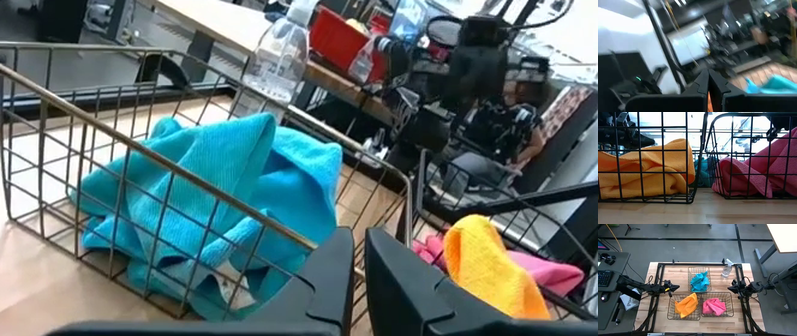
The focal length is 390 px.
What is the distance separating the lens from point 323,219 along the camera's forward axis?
0.33 m

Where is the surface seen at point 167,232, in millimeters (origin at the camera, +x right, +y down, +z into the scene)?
(-87, 43, 264)

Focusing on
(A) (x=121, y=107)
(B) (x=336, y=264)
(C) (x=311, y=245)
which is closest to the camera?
(B) (x=336, y=264)

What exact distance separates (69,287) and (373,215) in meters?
0.42

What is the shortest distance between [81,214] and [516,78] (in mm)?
540

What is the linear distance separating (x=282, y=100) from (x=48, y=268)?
389mm

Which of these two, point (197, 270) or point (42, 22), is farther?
point (42, 22)

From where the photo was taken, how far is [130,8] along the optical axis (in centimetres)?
376.3

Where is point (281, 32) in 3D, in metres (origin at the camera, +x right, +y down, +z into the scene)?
(-0.024, -0.195, 0.567)

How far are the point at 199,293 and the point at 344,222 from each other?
0.29 metres

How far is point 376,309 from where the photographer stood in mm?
86

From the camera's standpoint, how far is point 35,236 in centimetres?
30.0

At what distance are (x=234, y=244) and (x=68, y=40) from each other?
3.55 metres

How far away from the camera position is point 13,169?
0.35 meters

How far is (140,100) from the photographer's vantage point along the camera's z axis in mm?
569

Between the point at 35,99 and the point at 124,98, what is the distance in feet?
0.40

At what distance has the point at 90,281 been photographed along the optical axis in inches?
11.15

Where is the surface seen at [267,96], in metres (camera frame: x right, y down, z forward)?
(-0.044, -0.102, 0.566)

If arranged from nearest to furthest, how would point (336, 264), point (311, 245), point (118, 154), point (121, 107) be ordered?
point (336, 264) → point (311, 245) → point (118, 154) → point (121, 107)

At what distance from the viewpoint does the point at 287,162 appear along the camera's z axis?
0.35 m

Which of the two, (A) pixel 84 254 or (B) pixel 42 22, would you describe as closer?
(A) pixel 84 254

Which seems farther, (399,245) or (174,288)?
(174,288)

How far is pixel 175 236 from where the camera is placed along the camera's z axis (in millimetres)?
262
